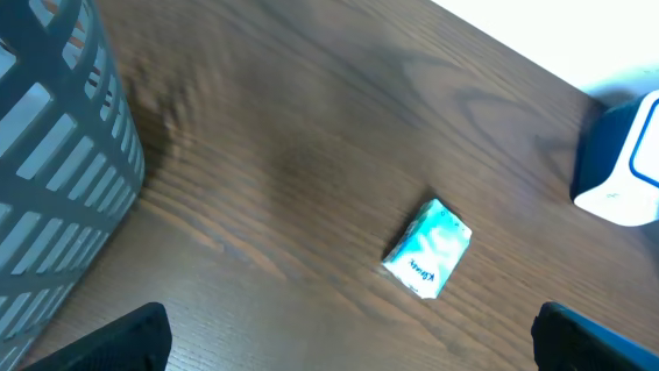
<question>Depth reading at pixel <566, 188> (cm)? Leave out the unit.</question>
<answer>41.3</answer>
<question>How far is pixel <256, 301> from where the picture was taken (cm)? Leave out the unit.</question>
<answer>31.6</answer>
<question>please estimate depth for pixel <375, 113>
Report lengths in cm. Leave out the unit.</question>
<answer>38.5</answer>
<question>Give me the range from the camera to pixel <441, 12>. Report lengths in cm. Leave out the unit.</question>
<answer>43.6</answer>
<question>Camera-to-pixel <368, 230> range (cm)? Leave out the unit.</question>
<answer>35.2</answer>
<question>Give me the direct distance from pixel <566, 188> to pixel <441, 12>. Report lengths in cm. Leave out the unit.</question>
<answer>24.9</answer>
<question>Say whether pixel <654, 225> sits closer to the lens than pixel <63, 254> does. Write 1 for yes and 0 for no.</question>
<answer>0</answer>
